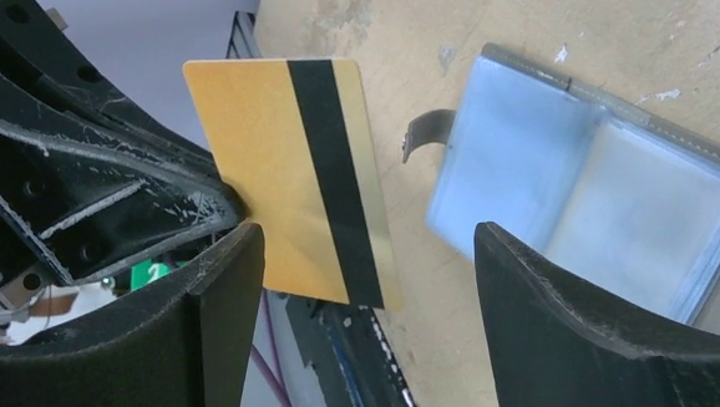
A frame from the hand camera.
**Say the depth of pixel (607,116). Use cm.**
20.3 cm

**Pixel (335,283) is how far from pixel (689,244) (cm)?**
11.9 cm

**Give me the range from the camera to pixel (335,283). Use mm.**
174 mm

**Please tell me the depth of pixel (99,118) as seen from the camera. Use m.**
0.183 m

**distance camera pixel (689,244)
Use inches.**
7.0 in

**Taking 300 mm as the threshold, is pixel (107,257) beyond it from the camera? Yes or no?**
no

